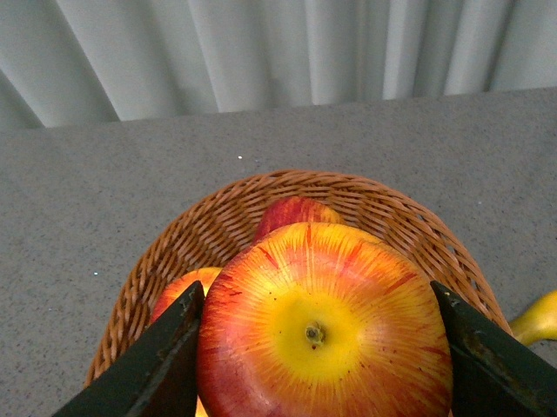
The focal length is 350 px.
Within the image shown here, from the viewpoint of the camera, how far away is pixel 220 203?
0.297 metres

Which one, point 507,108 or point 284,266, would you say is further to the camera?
point 507,108

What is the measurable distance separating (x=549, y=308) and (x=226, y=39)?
17.04 inches

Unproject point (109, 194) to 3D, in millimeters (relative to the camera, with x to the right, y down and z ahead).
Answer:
(-209, -24, 426)

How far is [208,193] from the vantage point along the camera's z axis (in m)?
0.398

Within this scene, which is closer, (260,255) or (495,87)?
(260,255)

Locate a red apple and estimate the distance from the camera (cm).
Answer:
[323,326], 8.0 cm

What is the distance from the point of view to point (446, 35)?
1.461 ft

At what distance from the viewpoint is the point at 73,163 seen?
486 mm

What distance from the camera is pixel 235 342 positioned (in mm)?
78

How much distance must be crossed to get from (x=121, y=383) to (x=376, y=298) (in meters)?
0.055

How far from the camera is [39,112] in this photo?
0.544 m

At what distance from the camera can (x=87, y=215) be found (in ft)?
1.331

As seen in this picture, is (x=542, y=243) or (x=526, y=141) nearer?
(x=542, y=243)

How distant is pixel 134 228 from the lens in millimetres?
379

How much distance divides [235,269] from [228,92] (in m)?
0.450

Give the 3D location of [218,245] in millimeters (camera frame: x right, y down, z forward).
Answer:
(-52, 28, 303)
